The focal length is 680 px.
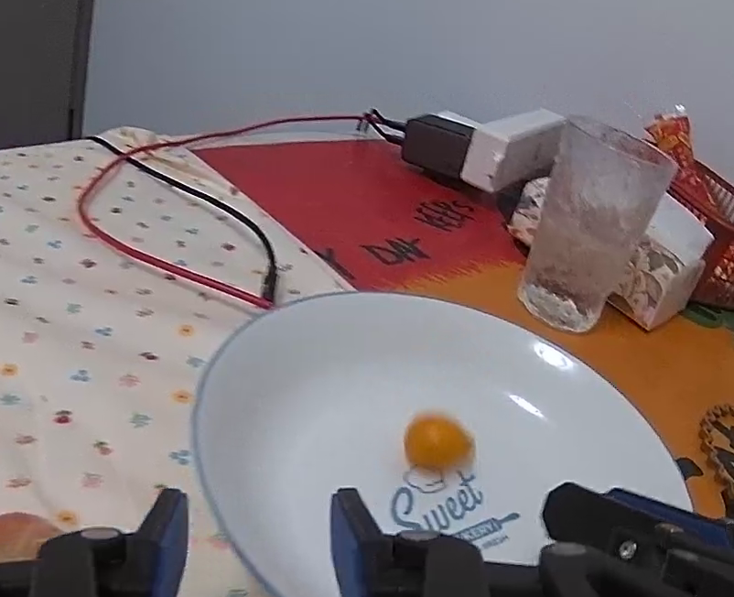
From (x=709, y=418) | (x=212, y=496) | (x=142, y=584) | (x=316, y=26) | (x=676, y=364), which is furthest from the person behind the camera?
(x=316, y=26)

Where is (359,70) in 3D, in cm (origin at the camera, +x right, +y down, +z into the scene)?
(-0.5, -36.7, 106.2)

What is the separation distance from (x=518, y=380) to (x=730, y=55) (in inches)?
22.05

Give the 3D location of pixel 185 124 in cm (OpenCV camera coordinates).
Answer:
(-40.0, -39.8, 146.5)

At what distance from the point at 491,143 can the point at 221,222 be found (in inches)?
9.95

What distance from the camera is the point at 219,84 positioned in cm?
134.3

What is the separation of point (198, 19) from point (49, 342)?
49.29 inches

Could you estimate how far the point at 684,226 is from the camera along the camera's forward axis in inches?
19.65

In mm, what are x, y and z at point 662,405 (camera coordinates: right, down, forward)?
(191, 64, 404)

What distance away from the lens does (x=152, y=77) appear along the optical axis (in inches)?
60.55

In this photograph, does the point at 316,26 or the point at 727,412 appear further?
the point at 316,26

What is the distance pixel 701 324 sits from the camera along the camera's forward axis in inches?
20.86

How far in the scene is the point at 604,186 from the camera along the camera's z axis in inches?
15.44

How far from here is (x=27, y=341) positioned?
0.287 m

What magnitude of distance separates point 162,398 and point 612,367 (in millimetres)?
287

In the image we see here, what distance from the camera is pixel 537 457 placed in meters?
0.305

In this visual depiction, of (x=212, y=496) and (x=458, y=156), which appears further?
(x=458, y=156)

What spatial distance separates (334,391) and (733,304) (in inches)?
17.76

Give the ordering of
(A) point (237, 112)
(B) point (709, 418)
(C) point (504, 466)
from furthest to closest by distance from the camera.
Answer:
(A) point (237, 112) → (B) point (709, 418) → (C) point (504, 466)

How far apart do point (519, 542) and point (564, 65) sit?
2.285 ft

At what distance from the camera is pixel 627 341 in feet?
1.513

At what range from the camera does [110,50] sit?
167.9 cm

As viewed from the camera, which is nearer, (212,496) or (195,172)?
(212,496)
